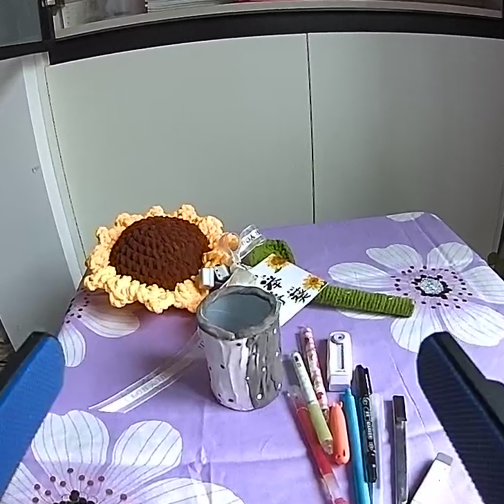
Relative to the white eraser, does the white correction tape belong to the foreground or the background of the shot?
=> the background
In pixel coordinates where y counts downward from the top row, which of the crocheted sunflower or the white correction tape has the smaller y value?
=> the crocheted sunflower
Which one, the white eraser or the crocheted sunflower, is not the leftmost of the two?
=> the white eraser
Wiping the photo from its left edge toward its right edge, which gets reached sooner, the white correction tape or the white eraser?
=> the white correction tape
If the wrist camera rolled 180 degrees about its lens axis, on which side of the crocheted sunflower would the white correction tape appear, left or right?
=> left
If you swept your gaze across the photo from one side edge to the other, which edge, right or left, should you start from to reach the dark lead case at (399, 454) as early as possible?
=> right
